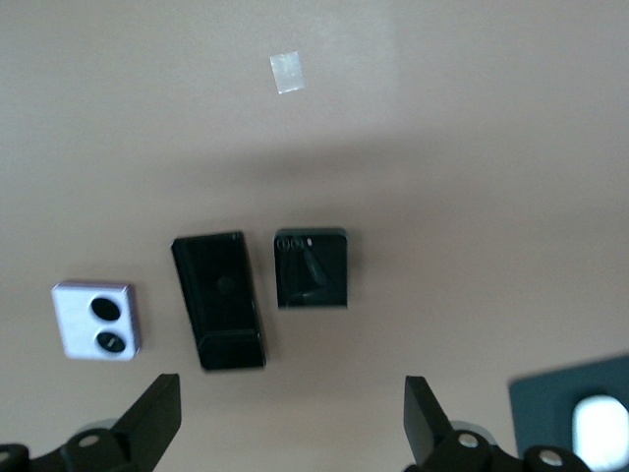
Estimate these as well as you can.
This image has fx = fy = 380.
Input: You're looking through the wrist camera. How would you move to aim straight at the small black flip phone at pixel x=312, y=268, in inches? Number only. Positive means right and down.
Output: [0.2, -0.6]
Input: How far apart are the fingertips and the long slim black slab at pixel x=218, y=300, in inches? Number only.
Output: 9.9
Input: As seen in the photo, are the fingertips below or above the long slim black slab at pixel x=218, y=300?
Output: below
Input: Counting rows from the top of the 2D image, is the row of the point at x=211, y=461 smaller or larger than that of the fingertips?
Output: larger
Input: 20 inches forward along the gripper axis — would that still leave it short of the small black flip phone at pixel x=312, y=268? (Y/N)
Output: N
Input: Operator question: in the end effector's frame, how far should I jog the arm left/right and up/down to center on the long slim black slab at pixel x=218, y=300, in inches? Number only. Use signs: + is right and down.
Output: [-3.7, 0.8]
